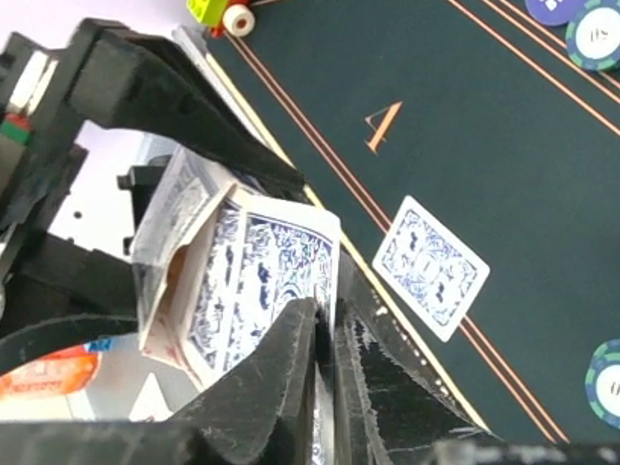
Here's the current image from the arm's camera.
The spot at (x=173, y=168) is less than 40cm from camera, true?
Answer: Yes
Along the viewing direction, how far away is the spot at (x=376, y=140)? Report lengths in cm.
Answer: Approximately 49.8cm.
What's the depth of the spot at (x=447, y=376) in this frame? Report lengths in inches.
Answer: Approximately 17.4in.
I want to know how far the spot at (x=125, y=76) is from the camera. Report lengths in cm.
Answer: It's about 16.8cm away.
